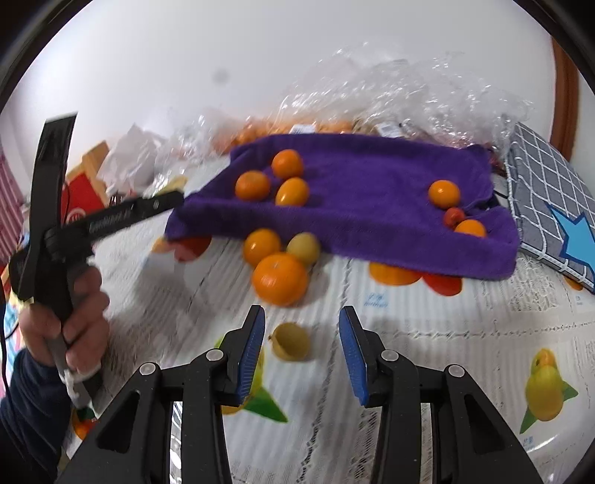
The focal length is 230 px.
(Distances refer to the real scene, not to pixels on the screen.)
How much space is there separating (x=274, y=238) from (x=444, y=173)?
25.2cm

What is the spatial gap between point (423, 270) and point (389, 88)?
1.179 feet

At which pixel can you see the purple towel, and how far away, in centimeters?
(364, 193), 24.7 centimeters

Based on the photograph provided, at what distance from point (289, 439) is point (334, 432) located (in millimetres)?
26

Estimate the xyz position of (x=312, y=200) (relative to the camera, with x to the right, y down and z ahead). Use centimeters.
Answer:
(1.2, -5.9, 24.9)

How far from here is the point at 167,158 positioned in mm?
353

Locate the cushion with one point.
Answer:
(546,193)

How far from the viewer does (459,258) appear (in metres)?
0.147

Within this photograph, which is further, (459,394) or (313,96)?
(313,96)

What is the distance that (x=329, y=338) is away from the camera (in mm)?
144

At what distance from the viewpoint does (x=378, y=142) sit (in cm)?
29.6

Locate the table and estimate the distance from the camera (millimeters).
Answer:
(427, 335), 132 millimeters

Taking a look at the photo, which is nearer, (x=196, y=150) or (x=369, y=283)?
(x=369, y=283)

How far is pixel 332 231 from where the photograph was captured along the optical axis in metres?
0.181

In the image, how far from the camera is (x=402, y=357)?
0.255 ft

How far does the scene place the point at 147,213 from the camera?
0.510ft

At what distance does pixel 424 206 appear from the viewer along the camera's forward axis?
20.9 centimetres

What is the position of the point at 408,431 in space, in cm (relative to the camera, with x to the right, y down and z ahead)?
(2.9, 4.8, 4.3)

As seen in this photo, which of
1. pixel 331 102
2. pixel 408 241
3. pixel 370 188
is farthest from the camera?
pixel 331 102

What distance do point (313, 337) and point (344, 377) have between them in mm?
35
